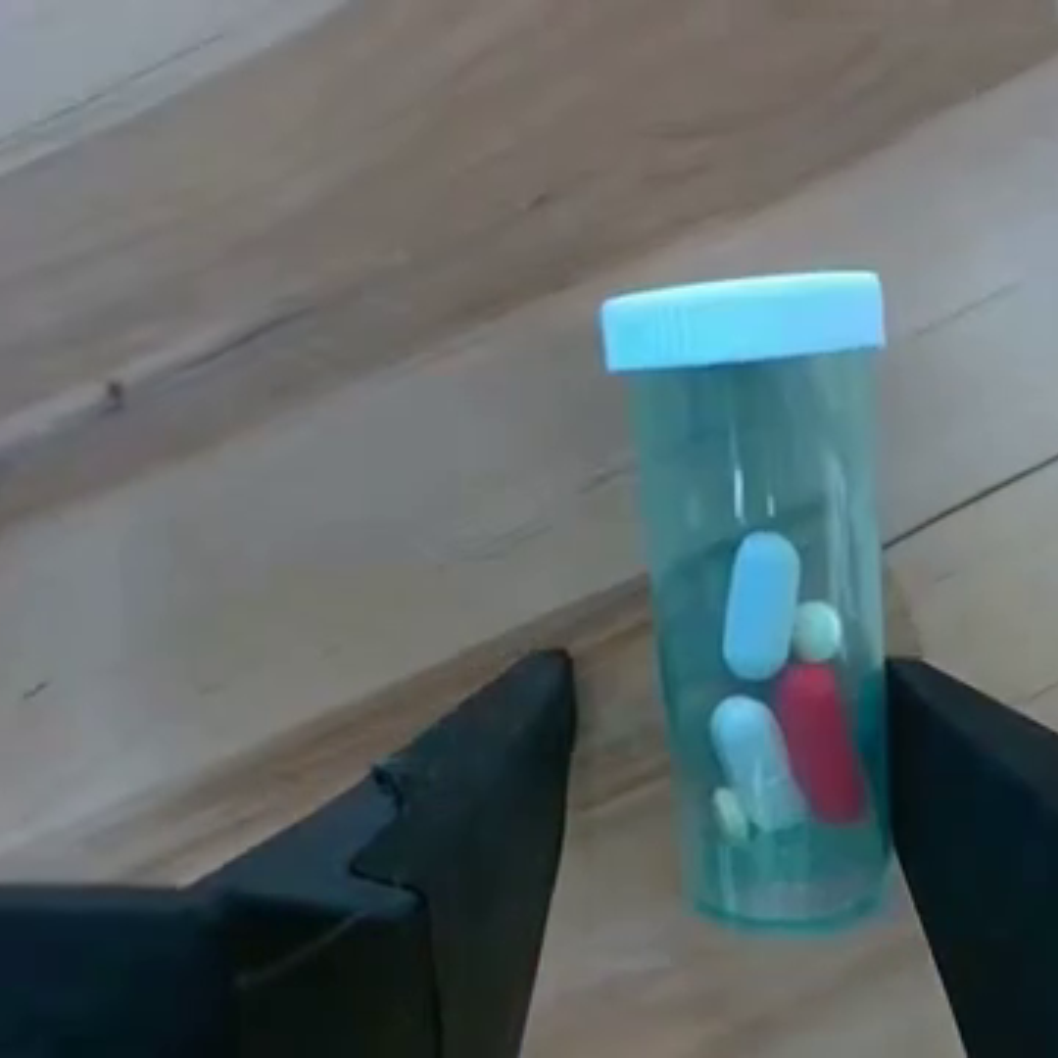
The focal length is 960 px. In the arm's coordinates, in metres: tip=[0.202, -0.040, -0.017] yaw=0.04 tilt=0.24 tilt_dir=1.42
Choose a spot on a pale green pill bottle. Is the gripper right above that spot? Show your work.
Pale green pill bottle: at (756, 589)
Where the gripper would land: (741, 703)
Gap right in the picture ~ 0.002 m
Gap up in the picture ~ 0.014 m
Picture right, in the arm's axes = (cos(yaw), sin(yaw)) = (cos(0.04), sin(0.04)) = (0.999, 0.040)
Picture up, in the arm's axes = (-sin(yaw), cos(yaw)) = (-0.040, 0.999)
Move = gap right * picture right + gap up * picture up = 0.002 * (0.999, 0.040) + 0.014 * (-0.040, 0.999) = (0.001, 0.014) m
Target = tip + move = (0.202, -0.040) + (0.001, 0.014) = (0.203, -0.026) m
Length of the move = sqrt(0.001**2 + 0.014**2) = 0.014 m
Lined up (within 0.02 m)? 0.014 < 0.02, so yes
